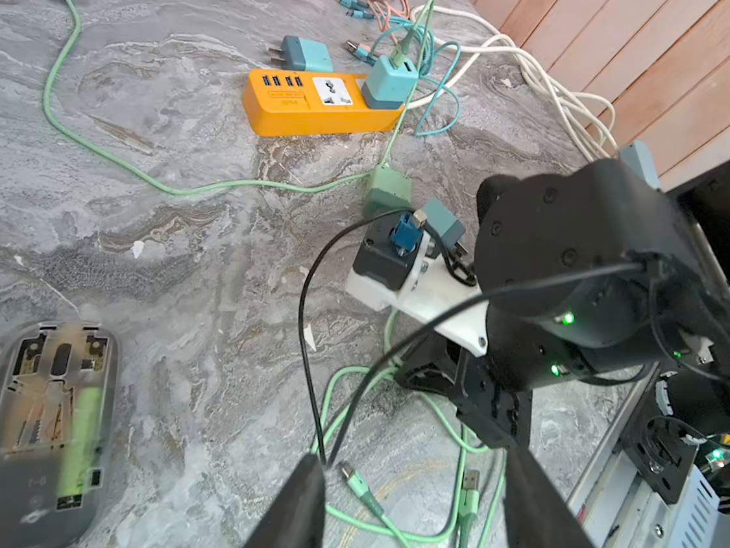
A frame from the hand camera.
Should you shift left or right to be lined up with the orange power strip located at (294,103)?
left

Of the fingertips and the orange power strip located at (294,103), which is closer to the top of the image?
the orange power strip located at (294,103)

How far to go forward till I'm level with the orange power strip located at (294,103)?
33.3 cm

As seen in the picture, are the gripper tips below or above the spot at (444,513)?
above

